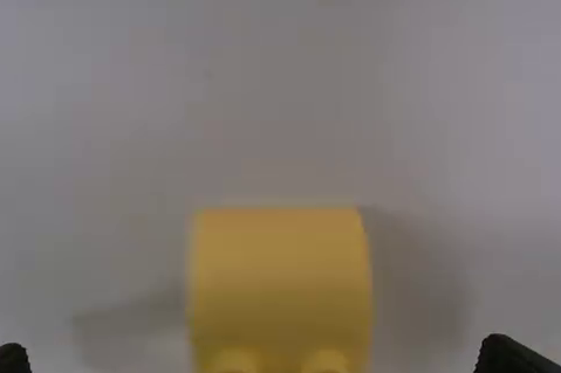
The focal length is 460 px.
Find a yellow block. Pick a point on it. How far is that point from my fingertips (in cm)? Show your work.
Where the fingertips would meet: at (253, 365), depth ≈ 9.5 cm
Yellow block: at (279, 312), depth ≈ 7.6 cm
Forward = object depth - fingertip depth = 7.6 - 9.5 = -1.9 cm
Right of the fingertips ≈ 0.4 cm
Down from the fingertips ≈ -1.6 cm
Distance = sqrt(forward^2 + right^2 + down^2) = sqrt((-1.9)^2 + 0.4^2 + (-1.6)^2) = 2.5 cm
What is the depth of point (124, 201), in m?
0.094
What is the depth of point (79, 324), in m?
0.107
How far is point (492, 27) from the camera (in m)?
0.079
